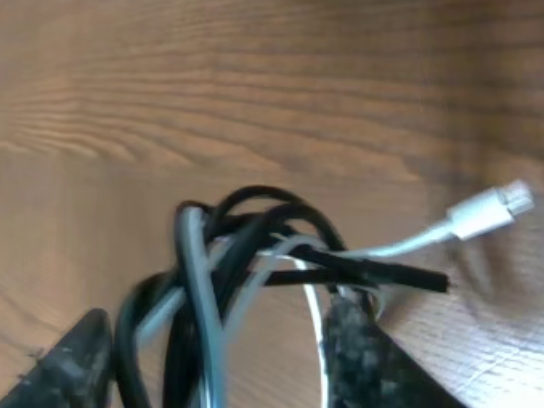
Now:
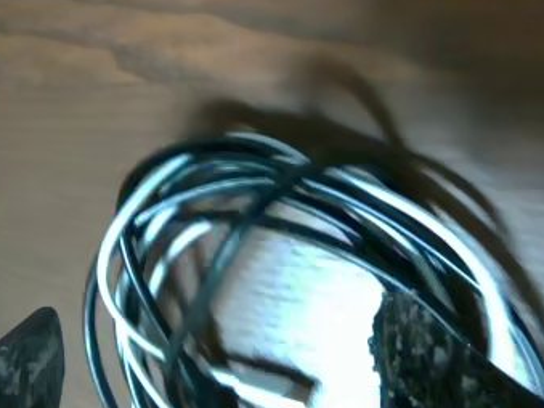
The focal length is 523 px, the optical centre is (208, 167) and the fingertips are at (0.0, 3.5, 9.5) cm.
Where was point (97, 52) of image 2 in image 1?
[391, 158]
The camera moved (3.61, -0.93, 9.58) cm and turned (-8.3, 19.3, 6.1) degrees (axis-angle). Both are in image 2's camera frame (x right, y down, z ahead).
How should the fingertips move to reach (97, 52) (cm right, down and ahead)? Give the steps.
Match in image 1: (391, 158)
Lens distortion: small
With the camera's turn undone = (391, 158) rotated by (8.3, -19.3, -6.1) degrees = (203, 74)
Disparity in x = 203 - 97 = 106 px
Pixels from centre = 203 - 208 = -5 px
Depth = (focal length * move right - pixels from centre * move ahead) / disparity = (523 * 3.61 - (-5) * 9.58) / 106 = (1888.03 - (-47.9)) / 106 = 1935.93 / 106 = 18.3 cm
Right of the camera = (x - centre x) * depth / focal length = (97 - 208) * 18.3 / 523 = -3.9 cm
Down from the camera = (y - centre y) * depth / focal length = (52 - 167) * 18.3 / 523 = -4.0 cm
From the fingertips = (right, down, depth) - fingertips = (-3.9, -4.0, 18.3) - (0.0, 3.5, 9.5) = (-3.9, -7.5, 8.8) cm
Between the fingers? no
